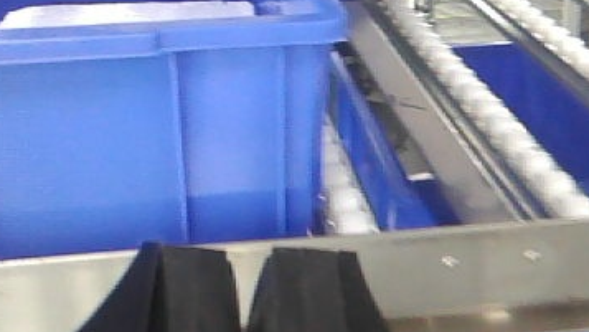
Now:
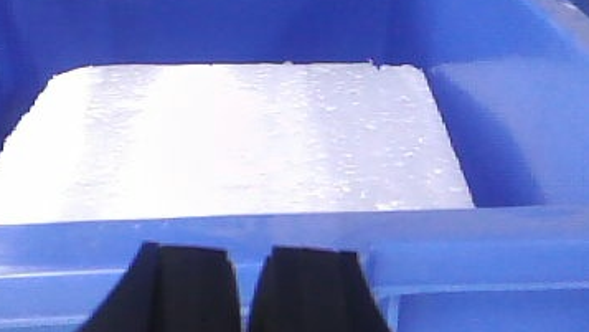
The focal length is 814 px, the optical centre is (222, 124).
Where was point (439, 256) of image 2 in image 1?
[196, 32]
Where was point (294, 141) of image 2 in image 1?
hidden
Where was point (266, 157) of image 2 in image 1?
hidden
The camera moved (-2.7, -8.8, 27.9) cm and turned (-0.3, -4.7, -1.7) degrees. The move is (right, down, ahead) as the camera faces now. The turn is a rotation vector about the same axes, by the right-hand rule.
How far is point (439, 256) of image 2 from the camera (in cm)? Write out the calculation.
Match in image 1: (196, 32)
Lens distortion: small
Corrected for the turn = (196, 32) rotated by (0.3, 4.7, 1.7) degrees = (266, 28)
Shift in y = 28 - 256 = -228 px
Pixels from centre = 28 - 124 = -96 px
Depth = (focal length * move down - pixels from centre * move ahead) / shift = (814 * (-8.8) - (-96) * 27.9) / (-228) = (-7163.2 - (-2678.4)) / (-228) = -4484.8 / (-228) = 19.7 cm
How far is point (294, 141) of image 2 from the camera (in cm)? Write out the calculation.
Match in image 1: hidden, so can't triangulate
Estimated depth: about 43.4 cm
